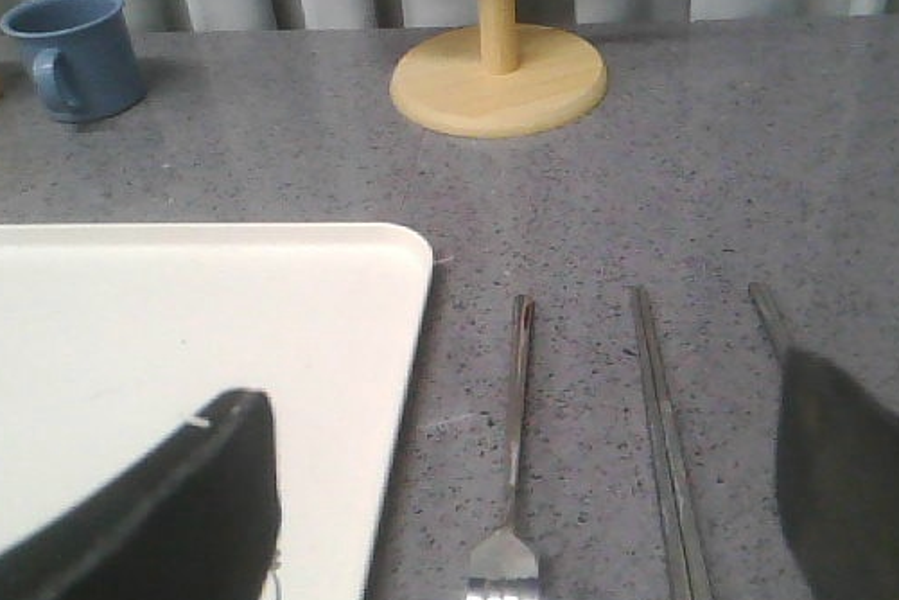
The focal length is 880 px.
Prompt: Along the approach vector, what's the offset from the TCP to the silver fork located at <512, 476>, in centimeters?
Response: 18.5 cm ahead.

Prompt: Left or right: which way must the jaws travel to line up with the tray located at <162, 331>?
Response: Left, as far as I can tell.

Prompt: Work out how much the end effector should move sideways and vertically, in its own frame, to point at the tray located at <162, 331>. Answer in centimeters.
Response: The alignment correction needed for the tray located at <162, 331> in the gripper's frame is 17.1 cm to the left and 13.2 cm down.

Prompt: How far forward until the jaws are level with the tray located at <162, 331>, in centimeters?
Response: Approx. 27.1 cm.

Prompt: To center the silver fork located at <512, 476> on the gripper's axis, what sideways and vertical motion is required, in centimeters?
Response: It's 0.5 cm to the left and 14.7 cm down in the gripper's frame.

